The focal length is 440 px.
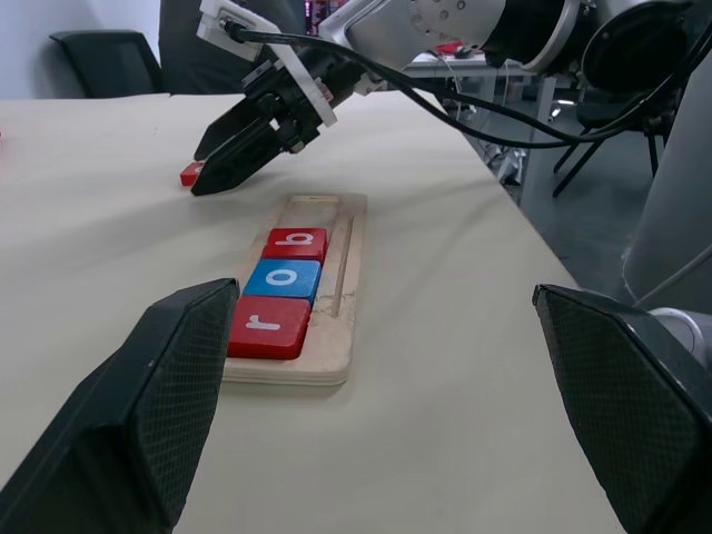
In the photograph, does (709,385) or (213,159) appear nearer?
(709,385)

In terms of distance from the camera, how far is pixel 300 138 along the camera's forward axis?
0.29 metres

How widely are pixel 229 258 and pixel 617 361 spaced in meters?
0.19

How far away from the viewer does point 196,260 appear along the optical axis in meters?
0.23

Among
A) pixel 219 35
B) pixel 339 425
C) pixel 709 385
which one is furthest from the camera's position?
pixel 219 35

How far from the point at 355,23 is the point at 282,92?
6.1 cm

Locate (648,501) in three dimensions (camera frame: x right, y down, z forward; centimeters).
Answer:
(4.3, 3.4, 6.3)

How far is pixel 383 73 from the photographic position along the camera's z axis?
0.26 m

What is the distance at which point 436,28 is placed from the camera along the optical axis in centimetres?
27.0

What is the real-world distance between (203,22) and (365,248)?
0.526ft

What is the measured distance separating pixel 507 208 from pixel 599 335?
21.6 cm

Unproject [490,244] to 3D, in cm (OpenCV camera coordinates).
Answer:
(7.5, -1.5, 24.2)

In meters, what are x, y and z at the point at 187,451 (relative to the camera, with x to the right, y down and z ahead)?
(-0.027, 0.030, 0.072)

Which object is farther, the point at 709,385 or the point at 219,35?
the point at 219,35

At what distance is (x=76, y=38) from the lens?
33.93 inches

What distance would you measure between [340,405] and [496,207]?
18.5 cm

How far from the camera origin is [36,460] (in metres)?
0.05

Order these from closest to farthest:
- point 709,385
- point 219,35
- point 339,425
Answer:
point 709,385
point 339,425
point 219,35

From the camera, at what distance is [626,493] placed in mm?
69

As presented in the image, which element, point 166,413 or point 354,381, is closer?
point 166,413

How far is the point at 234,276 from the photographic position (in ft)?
0.71

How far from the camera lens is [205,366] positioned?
0.261ft

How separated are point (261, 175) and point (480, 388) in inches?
9.29
